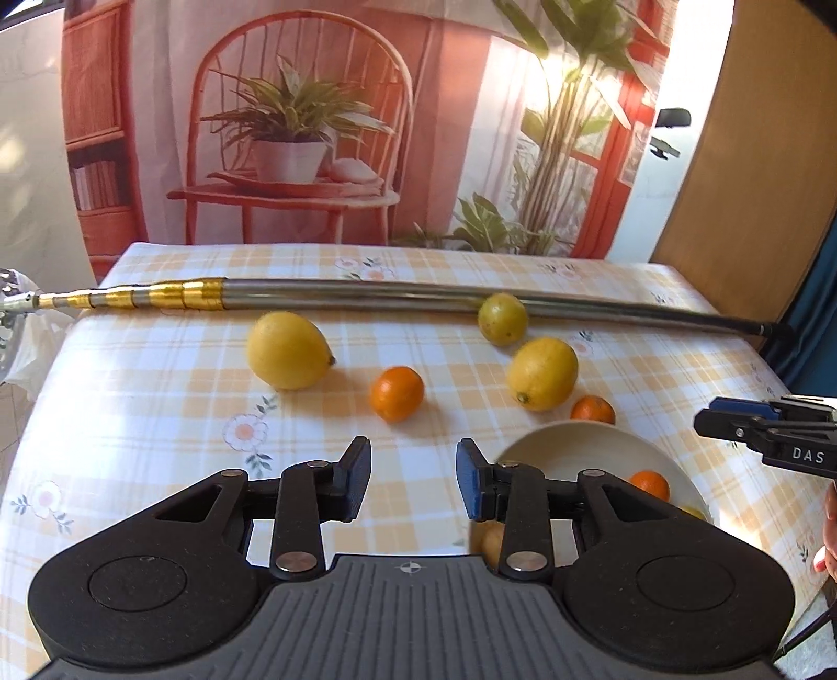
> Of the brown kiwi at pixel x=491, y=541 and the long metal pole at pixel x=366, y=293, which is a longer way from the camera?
Probably the long metal pole.
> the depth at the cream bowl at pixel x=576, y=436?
Maybe 26.7cm.
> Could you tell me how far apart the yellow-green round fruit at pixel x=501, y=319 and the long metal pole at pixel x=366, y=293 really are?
approx 12.4cm
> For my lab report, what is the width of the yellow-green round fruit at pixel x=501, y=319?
Around 4.7cm across.
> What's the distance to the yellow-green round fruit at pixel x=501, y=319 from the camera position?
The yellow-green round fruit at pixel x=501, y=319 sits about 33.9cm away.
